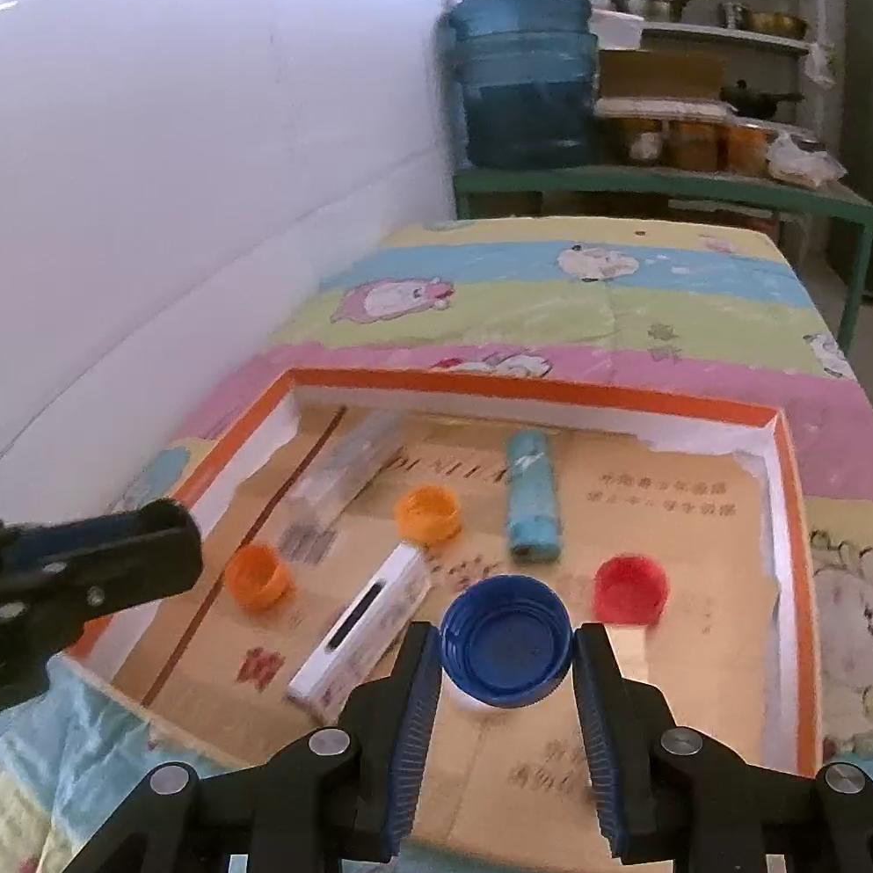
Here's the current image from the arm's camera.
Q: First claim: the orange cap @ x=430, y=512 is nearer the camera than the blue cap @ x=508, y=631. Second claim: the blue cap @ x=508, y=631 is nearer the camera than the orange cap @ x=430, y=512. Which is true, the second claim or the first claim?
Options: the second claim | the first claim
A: the second claim
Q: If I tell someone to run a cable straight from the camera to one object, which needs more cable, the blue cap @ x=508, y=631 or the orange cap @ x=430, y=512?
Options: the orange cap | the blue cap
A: the orange cap
